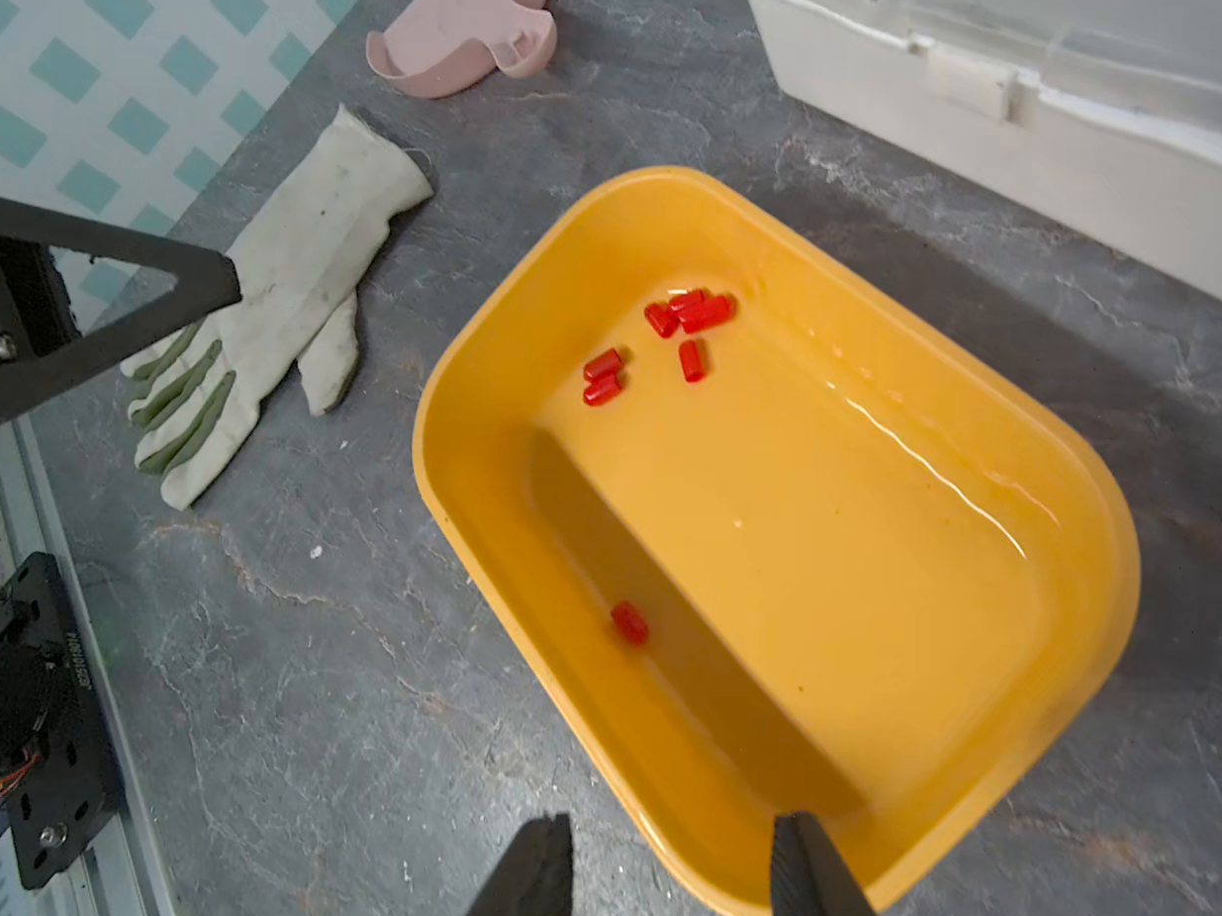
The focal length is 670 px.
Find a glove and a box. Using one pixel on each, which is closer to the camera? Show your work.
Glove: pixel (270, 296), depth ≈ 44.5 cm
Box: pixel (771, 542), depth ≈ 27.3 cm
Compare the depths: 27.3 < 44.5
Closer to the camera: box
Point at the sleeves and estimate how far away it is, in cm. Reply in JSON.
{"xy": [686, 310], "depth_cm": 31.1}
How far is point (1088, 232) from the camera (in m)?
0.258
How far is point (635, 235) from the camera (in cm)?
29.9
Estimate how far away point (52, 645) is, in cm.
41.2
